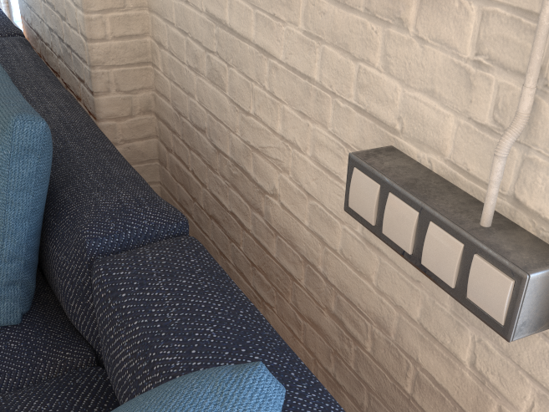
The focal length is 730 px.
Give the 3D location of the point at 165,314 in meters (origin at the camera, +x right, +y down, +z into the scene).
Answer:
(-0.17, 0.17, 1.14)

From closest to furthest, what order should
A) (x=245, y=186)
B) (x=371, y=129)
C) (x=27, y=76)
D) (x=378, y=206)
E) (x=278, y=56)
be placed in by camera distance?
(x=378, y=206), (x=371, y=129), (x=278, y=56), (x=245, y=186), (x=27, y=76)

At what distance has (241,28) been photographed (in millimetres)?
1619

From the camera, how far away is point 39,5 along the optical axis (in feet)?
8.41

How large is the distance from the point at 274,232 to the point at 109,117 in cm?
79

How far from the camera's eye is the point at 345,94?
129 centimetres

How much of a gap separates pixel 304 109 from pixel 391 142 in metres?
0.28

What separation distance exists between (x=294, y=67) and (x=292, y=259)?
404 mm

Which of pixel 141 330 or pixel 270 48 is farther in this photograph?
pixel 270 48

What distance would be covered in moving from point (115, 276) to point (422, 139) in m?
0.56

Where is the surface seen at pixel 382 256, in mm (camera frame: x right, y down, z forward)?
(188, 88, 1268)

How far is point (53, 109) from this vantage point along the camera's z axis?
1879 millimetres

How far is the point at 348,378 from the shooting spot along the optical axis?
1.46 meters

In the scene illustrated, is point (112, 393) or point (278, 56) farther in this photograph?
point (278, 56)

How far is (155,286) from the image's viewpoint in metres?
1.21

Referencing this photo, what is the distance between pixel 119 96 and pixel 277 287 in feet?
2.74

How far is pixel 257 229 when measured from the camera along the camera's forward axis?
174 cm

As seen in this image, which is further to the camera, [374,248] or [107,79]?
[107,79]

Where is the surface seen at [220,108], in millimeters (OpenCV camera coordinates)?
(-127, -226, 1806)

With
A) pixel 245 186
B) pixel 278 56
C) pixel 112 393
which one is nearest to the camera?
pixel 112 393

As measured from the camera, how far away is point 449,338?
1128 mm

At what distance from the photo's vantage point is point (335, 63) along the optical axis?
51.4 inches

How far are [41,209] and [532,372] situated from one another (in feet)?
3.17
